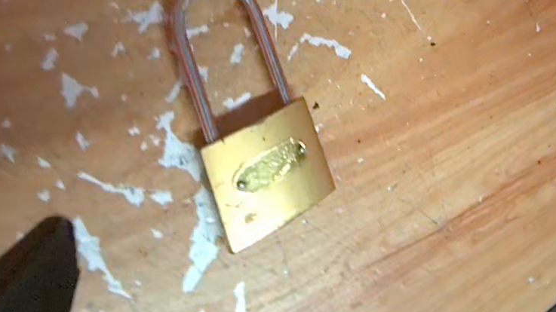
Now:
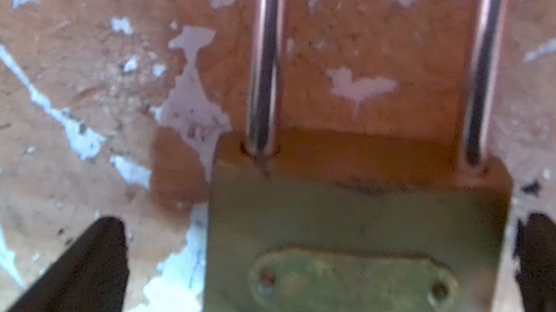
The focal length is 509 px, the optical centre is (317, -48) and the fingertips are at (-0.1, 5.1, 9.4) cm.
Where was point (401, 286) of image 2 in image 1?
[286, 153]
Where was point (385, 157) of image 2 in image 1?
[259, 116]
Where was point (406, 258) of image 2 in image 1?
[283, 142]
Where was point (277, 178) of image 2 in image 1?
[226, 139]
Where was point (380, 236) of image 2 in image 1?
[271, 138]
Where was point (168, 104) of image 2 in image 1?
[166, 155]
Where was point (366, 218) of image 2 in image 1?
[263, 133]
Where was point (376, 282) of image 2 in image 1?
[277, 157]
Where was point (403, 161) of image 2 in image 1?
[265, 114]
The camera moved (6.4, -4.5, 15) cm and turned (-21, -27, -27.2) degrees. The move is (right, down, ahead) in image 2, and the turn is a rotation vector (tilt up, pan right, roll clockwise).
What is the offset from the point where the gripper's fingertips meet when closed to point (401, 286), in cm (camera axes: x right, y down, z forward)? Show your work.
Same point in image 1: (286, 153)
Lens distortion: small
With the camera's turn undone = (286, 153) rotated by (21, 27, 27.2) degrees = (478, -13)
Disparity in y = -13 - 286 = -299 px
Pixels from centre = -13 - (-48) = 35 px
Depth = (focal length * move down - pixels from centre * move ahead) / disparity = (509 * (-4.5) - 35 * 15) / (-299) = (-2290.5 - 525) / (-299) = -2815.5 / (-299) = 9.4 cm
Right of the camera: about 1.6 cm
Down from the camera: about 5.8 cm
From the fingertips = (right, down, depth) - fingertips = (1.6, 5.8, 9.4) - (-0.1, 5.1, 9.4) = (1.7, 0.7, 0.0) cm
Between the fingers? yes
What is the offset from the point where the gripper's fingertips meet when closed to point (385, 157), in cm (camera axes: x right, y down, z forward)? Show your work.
Same point in image 1: (259, 116)
Lens distortion: small
With the camera's turn undone = (259, 116) rotated by (21, 27, 27.2) degrees = (472, -56)
Disparity in y = -56 - 157 = -213 px
Pixels from centre = -56 - (-48) = -8 px
Depth = (focal length * move down - pixels from centre * move ahead) / disparity = (509 * (-4.5) - (-8) * 15) / (-213) = (-2290.5 - (-120)) / (-213) = -2170.5 / (-213) = 10.2 cm
Right of the camera: about 1.4 cm
Down from the camera: about 3.8 cm
From the fingertips = (right, down, depth) - fingertips = (1.4, 3.8, 10.2) - (-0.1, 5.1, 9.4) = (1.5, -1.3, 0.8) cm
Between the fingers? maybe
